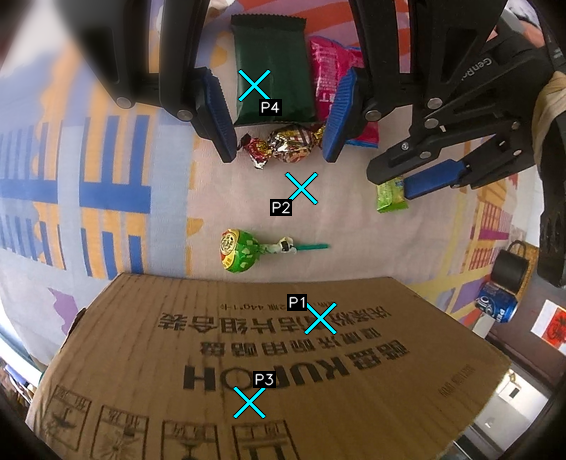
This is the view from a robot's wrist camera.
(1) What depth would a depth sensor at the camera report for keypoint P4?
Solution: 111 millimetres
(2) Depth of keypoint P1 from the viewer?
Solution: 112 millimetres
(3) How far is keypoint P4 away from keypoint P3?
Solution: 150 millimetres
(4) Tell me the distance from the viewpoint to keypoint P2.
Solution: 146 millimetres
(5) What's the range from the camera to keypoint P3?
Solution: 52 millimetres
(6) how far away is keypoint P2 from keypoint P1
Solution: 84 millimetres
